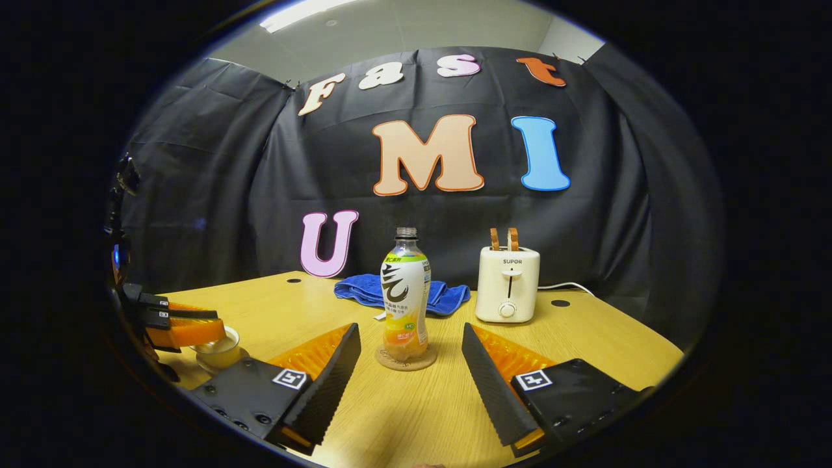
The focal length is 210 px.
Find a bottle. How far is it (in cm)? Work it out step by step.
Position in the image: (405, 267)
Opposite edges: (382, 294), (428, 294)
Size in pixels = 428 - 382 = 46 px
Actual size ≈ 5.6 cm
Depth = focal length · actual size / size in pixels = 210 · 5.6 / 46 = 25.6 cm
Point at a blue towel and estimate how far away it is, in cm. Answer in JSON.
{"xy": [359, 288], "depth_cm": 53.8}
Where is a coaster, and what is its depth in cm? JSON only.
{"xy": [426, 359], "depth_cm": 25.6}
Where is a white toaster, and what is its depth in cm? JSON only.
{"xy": [509, 267], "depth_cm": 36.7}
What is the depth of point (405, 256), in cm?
24.3
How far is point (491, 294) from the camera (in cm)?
38.4
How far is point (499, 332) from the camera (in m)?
0.336
